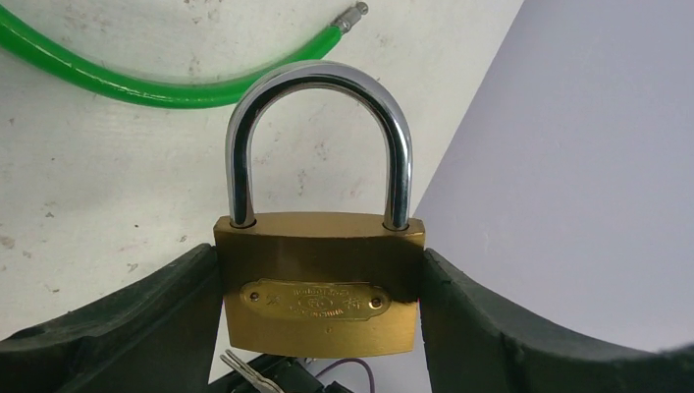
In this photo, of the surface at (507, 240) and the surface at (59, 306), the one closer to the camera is the surface at (59, 306).
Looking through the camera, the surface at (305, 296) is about 0.14 m away.
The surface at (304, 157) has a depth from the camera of 0.36 m.
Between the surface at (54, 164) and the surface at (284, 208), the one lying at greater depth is the surface at (284, 208).
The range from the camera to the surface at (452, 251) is 0.75 m.
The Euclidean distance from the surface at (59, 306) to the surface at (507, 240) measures 0.64 m.
